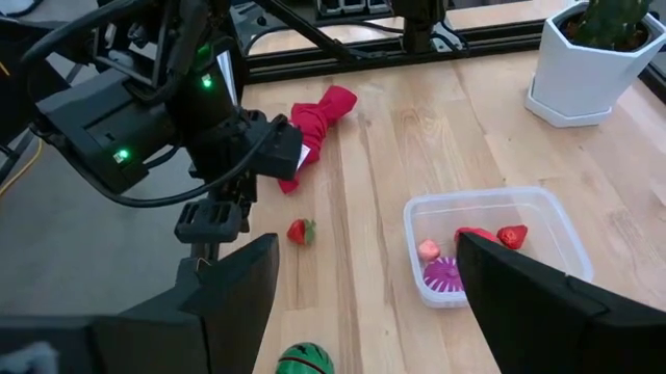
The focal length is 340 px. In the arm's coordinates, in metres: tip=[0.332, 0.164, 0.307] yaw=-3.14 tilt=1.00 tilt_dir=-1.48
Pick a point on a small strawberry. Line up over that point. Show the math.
Small strawberry: at (302, 229)
Where the gripper would land: below the picture
Gap right in the picture ≈ -0.094 m
Gap up in the picture ≈ 0.174 m
Picture right, in the arm's axes = (cos(yaw), sin(yaw)) = (cos(-3.14), sin(-3.14)) = (-1.000, -0.002)
Picture up, in the arm's axes = (-sin(yaw), cos(yaw)) = (0.002, -1.000)
Move = gap right · picture right + gap up · picture up = -0.094 · (-1.000, -0.002) + 0.174 · (0.002, -1.000) = (0.094, -0.174) m
Goal = tip + move = (0.332, 0.164) + (0.094, -0.174) = (0.426, -0.010) m
Length of the move = √(0.094² + (-0.174)²) = 0.198 m
Lined up to begin with (within 0.02 m)? 0.198 ≥ 0.02, so no
